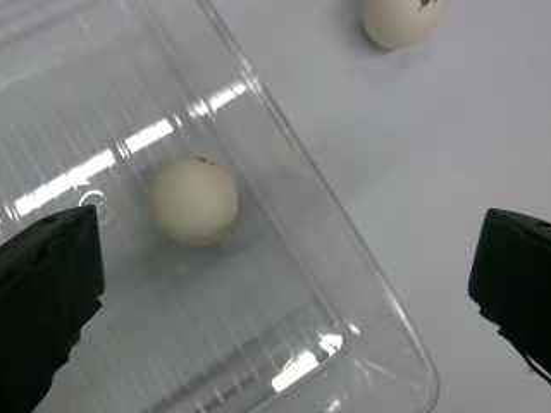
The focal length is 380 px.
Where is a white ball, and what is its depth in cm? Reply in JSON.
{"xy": [193, 200], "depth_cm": 16.9}
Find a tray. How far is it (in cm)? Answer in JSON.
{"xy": [16, 104], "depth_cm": 19.0}
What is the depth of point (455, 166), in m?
0.21
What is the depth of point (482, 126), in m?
0.22
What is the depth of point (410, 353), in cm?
19.7
